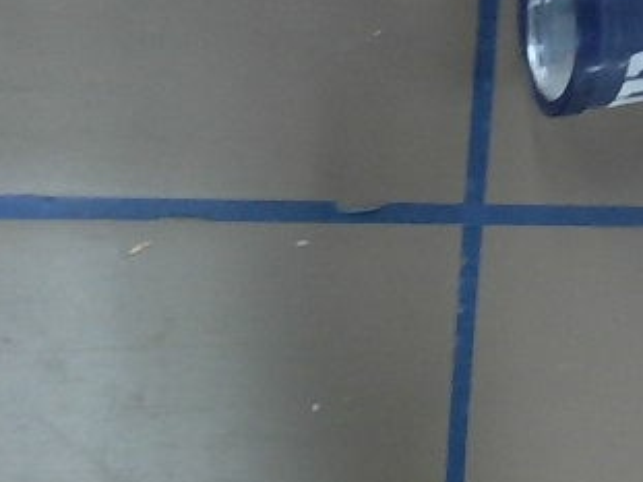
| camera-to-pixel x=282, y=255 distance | 443 millimetres |
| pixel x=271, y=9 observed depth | 428 millimetres |
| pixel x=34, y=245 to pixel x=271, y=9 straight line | 145 millimetres |
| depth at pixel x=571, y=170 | 450 millimetres |
